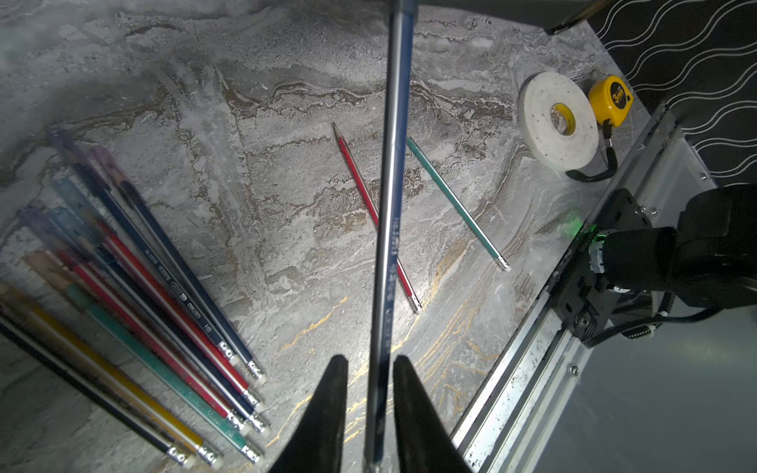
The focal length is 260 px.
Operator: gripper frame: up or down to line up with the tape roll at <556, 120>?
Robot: up
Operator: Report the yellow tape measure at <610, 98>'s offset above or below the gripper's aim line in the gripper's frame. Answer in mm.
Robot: up: 70 mm
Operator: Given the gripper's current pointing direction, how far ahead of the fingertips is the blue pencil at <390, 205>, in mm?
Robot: roughly 10 mm
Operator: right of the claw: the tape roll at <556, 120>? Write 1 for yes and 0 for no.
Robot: 1
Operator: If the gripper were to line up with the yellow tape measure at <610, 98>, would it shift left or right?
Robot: right
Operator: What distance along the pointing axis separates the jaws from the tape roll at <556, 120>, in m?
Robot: roughly 0.299 m
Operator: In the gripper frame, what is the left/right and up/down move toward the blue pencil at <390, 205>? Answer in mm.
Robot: right: 5 mm and up: 57 mm
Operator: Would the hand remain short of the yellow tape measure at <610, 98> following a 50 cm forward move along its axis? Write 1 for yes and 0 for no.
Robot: 0
